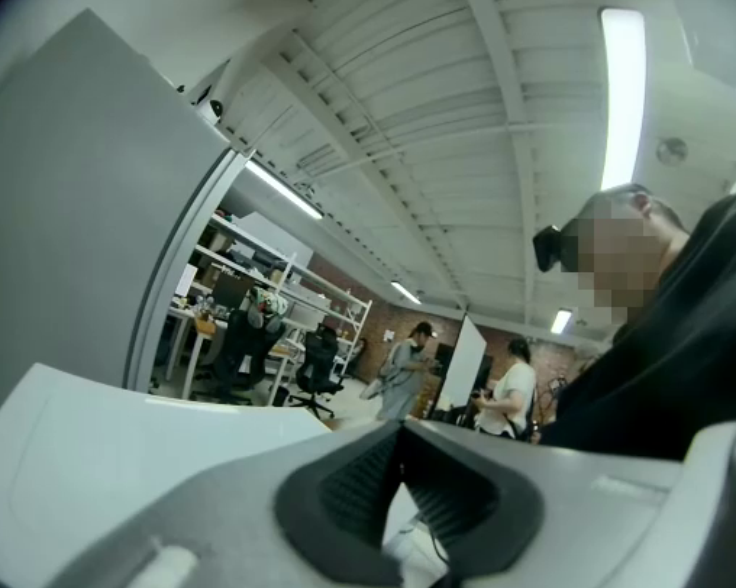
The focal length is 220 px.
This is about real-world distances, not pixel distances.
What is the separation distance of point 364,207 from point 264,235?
3301 mm

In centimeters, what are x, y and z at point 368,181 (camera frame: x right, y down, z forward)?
(-0.5, -114.8, 212.8)

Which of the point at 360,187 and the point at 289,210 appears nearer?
the point at 360,187

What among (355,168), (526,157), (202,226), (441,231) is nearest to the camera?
(202,226)

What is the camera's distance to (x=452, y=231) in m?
2.61

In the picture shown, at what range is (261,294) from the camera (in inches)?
62.71

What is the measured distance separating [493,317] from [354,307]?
2898mm

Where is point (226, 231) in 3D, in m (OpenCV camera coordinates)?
(-1.807, -0.825, 2.553)

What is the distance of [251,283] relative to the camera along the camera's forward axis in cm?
238.8

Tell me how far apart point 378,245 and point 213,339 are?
300.4 centimetres

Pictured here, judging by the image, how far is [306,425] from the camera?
33.1 cm

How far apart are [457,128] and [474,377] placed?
7.869 feet

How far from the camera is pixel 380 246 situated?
3899 millimetres

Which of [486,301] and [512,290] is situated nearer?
[512,290]

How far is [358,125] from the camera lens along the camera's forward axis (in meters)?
1.69

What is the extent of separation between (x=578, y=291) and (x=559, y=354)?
1.59m

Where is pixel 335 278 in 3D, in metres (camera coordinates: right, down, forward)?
(-0.786, -0.371, 5.274)

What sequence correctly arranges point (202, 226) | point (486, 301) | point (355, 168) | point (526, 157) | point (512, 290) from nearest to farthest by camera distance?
point (202, 226) → point (526, 157) → point (355, 168) → point (512, 290) → point (486, 301)

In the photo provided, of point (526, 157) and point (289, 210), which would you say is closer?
point (526, 157)

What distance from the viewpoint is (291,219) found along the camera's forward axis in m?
3.40

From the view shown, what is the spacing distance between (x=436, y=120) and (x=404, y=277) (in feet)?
10.76

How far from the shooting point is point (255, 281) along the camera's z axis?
2.76 metres

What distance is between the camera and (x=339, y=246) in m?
4.12
